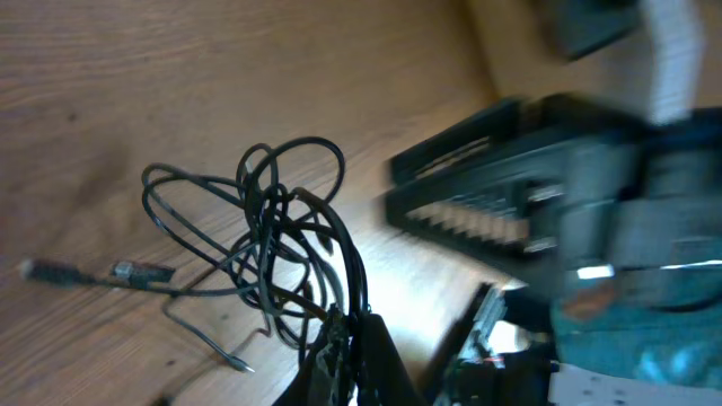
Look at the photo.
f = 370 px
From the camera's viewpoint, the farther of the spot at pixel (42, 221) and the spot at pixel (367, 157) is the spot at pixel (367, 157).
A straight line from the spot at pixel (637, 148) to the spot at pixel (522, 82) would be seventy-eight centimetres long.
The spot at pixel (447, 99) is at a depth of sixty-seven centimetres.
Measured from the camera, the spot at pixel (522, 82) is eighty-one centimetres away.
